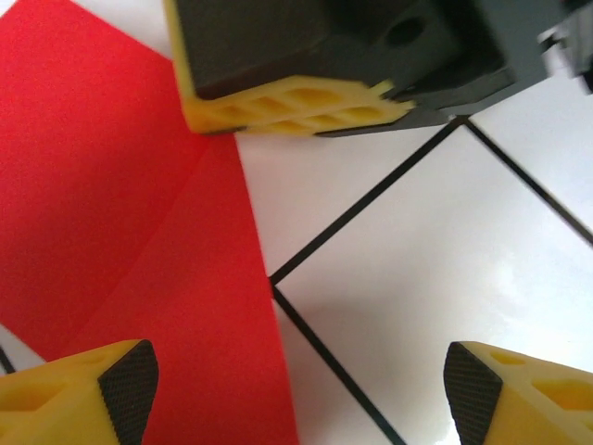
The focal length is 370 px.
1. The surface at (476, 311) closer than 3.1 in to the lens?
Nope.
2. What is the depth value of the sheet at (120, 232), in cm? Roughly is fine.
15 cm or so.
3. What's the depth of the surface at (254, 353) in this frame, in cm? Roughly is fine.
14 cm or so.
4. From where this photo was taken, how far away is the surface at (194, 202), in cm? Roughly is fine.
I'd estimate 15 cm.
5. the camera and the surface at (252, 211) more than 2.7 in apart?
Yep.
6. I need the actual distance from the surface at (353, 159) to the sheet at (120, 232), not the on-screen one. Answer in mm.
About 98 mm.
